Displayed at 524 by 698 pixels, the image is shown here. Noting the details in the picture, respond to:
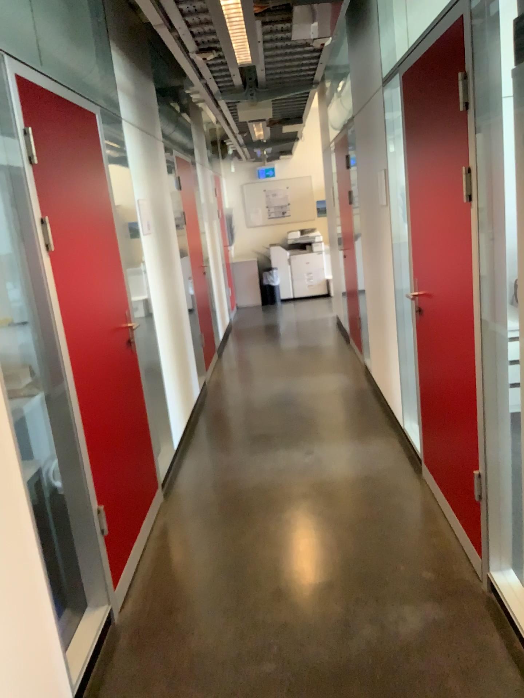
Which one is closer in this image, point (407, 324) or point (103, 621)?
point (103, 621)

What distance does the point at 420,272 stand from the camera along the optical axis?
2.75m

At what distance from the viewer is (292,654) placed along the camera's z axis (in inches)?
82.5

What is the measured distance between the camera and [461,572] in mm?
2406

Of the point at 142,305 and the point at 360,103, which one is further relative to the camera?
the point at 360,103

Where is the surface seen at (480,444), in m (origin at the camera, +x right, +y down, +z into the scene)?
(0.81, 0.38, 2.17)

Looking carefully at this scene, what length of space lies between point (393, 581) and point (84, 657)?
48.6 inches

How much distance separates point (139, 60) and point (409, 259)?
2360 mm

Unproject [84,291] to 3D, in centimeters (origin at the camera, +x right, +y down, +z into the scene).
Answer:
(-76, -21, 251)

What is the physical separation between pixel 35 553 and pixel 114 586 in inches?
36.6

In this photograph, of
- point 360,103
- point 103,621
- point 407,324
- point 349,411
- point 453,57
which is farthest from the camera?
point 349,411

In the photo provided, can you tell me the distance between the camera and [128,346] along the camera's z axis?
3018 mm

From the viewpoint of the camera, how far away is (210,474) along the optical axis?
364cm

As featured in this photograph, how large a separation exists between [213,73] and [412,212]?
145cm

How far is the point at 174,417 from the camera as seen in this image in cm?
411

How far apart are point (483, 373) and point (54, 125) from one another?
1867 millimetres

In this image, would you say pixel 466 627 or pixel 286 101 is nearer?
pixel 466 627

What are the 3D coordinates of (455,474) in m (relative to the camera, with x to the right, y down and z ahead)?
(0.88, 0.60, 2.64)

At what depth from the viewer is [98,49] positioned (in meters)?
3.44

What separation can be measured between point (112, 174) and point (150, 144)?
3.10 feet

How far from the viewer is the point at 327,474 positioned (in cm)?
345

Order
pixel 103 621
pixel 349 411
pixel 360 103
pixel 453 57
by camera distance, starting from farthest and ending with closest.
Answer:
pixel 349 411
pixel 360 103
pixel 103 621
pixel 453 57

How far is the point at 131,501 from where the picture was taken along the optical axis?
2873 millimetres
